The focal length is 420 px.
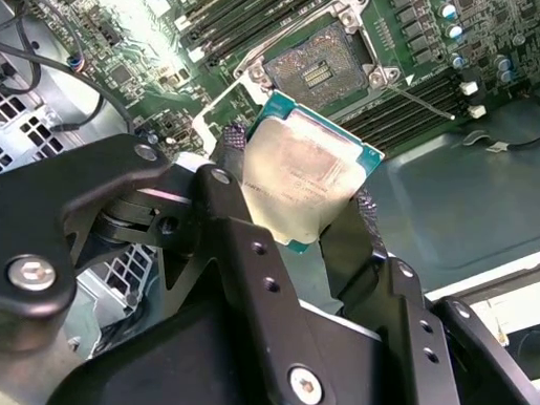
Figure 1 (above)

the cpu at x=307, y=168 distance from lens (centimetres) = 14
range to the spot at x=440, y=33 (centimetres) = 28
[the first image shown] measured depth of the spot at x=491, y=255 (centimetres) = 22
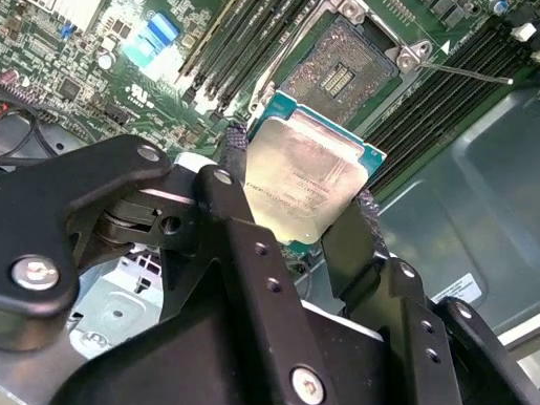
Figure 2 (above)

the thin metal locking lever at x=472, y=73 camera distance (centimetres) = 26
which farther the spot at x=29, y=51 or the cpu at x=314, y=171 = spot at x=29, y=51
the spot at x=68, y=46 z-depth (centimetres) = 26
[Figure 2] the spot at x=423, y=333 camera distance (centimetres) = 9
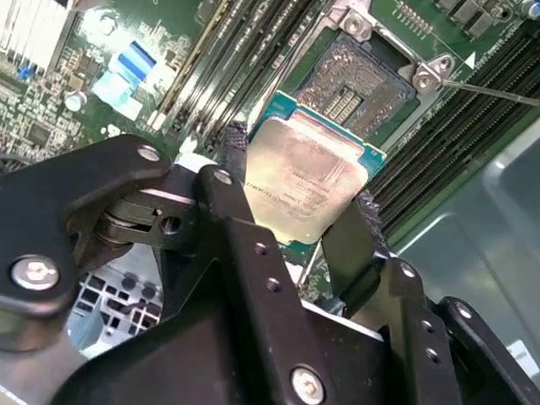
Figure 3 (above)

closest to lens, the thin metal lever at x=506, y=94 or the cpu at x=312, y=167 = cpu
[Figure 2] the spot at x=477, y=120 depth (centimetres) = 28
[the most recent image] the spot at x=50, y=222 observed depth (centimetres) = 7
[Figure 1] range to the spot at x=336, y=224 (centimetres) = 15
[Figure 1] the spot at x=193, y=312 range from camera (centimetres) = 7
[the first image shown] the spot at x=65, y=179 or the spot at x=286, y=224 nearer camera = spot at x=65, y=179
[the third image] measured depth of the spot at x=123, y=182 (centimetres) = 9
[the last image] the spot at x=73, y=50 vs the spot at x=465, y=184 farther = spot at x=465, y=184
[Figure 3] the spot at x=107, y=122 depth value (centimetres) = 23
